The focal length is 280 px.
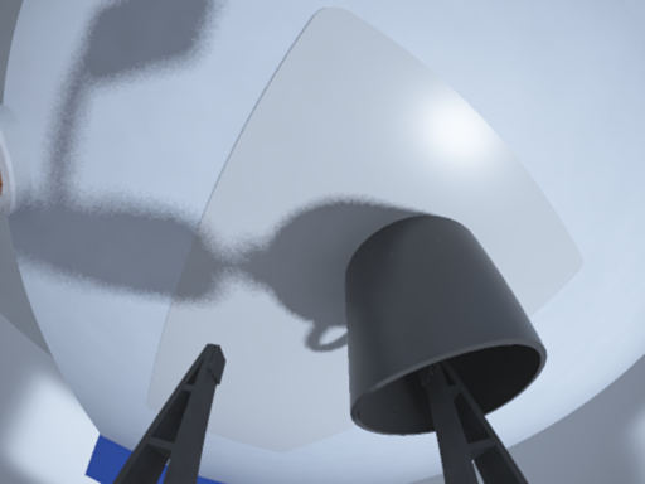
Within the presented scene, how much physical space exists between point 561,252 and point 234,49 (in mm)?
233

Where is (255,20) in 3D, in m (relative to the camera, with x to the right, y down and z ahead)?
(-0.029, -0.093, 0.090)

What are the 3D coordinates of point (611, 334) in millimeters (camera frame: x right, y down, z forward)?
(404, 129, 223)

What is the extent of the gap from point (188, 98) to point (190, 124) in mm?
13

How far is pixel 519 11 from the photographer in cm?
7.6

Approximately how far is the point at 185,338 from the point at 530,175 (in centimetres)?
27.1

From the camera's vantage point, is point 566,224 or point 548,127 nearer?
point 548,127

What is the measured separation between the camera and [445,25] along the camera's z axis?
0.287ft

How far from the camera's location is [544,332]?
0.662 feet

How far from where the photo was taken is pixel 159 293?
179 mm

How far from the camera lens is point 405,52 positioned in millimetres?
95

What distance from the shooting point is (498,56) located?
3.59 inches

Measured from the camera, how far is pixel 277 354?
20.9 cm

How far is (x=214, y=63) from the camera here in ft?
0.328

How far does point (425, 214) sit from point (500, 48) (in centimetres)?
9.5

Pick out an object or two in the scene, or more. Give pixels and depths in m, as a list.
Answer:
- mug (428, 319): 0.086 m

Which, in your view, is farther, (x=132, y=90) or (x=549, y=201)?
(x=549, y=201)

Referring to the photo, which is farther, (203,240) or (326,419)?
(326,419)
